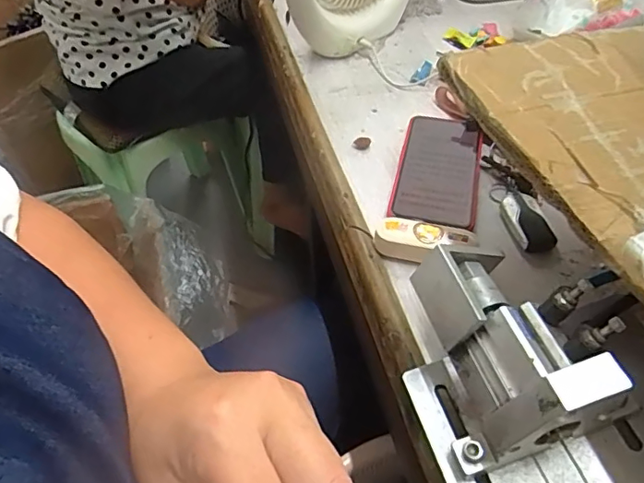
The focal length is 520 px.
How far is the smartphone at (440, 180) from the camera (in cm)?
50.9
